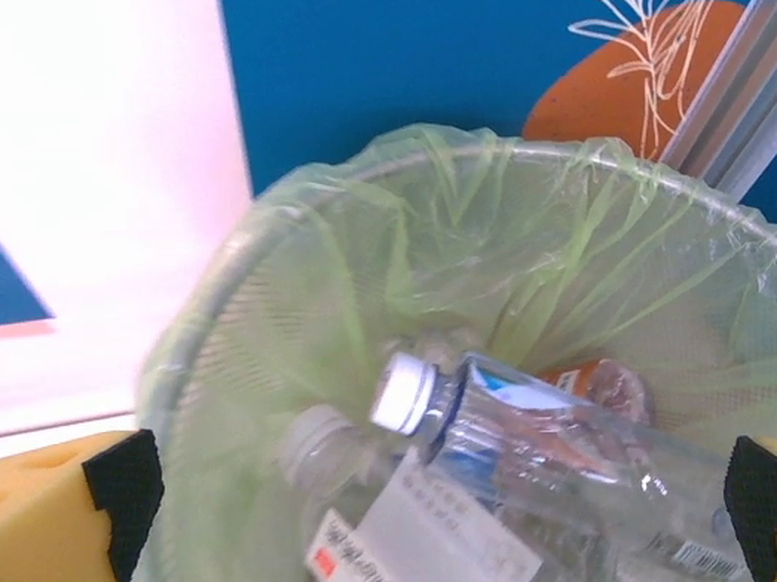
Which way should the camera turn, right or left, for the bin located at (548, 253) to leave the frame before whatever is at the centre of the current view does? left
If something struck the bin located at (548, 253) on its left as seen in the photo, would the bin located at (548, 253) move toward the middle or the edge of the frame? the edge
